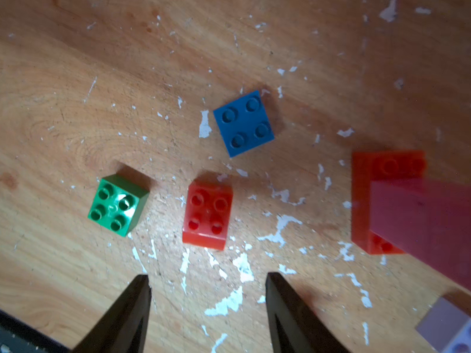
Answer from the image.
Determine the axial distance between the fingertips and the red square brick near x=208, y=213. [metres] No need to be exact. 0.05 metres
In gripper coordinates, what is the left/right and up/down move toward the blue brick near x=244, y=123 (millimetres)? right by 23 millimetres, up by 56 millimetres
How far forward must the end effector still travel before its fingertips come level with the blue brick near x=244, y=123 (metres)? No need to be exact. 0.07 metres
